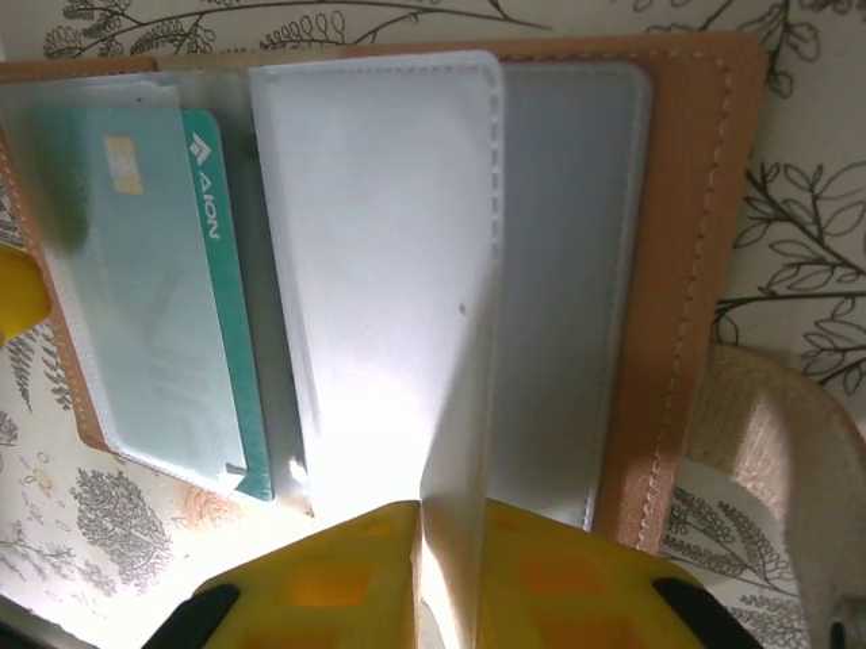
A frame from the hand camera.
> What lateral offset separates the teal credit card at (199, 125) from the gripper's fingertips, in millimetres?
42 millimeters left
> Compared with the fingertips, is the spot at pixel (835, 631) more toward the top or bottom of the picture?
bottom
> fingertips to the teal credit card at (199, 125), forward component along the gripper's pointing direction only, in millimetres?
27 millimeters
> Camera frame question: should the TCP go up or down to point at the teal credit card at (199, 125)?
up
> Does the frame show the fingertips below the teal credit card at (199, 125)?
yes
